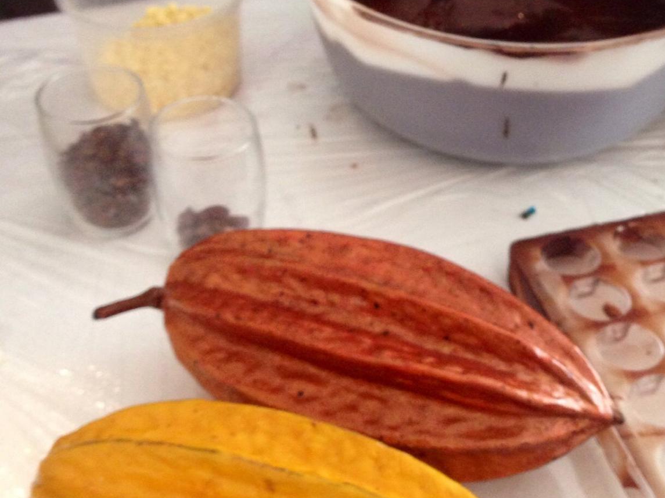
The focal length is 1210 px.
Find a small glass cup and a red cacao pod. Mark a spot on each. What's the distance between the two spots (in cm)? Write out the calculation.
Small glass cup: at (97, 147), depth ≈ 56.7 cm
Red cacao pod: at (380, 345), depth ≈ 45.4 cm
Difference in the image plane ≈ 15.6 cm
Depth difference = 56.7 - 45.4 = 11.3 cm
Distance = sqrt(difference in the image plane^2 + depth difference^2) = sqrt(15.6^2 + 11.3^2) = 19.3 cm
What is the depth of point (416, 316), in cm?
46.1
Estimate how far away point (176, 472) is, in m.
0.414
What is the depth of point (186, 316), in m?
0.472
